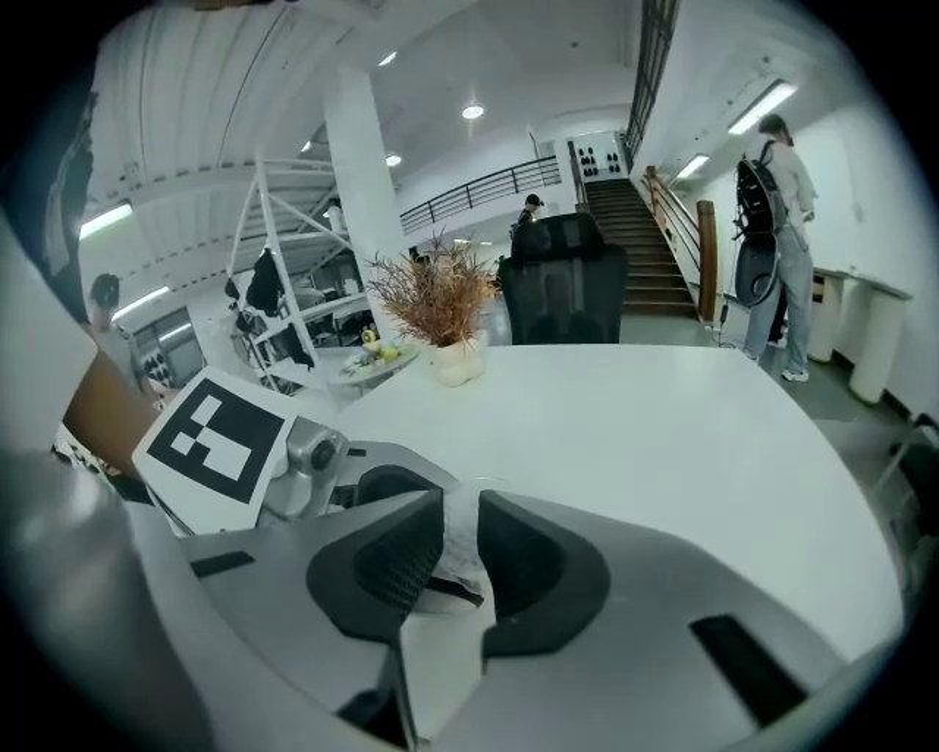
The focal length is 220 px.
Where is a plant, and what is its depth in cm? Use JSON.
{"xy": [435, 294], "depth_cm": 31.1}
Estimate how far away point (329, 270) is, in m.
5.219
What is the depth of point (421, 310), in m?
0.333
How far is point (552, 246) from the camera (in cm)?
72.6
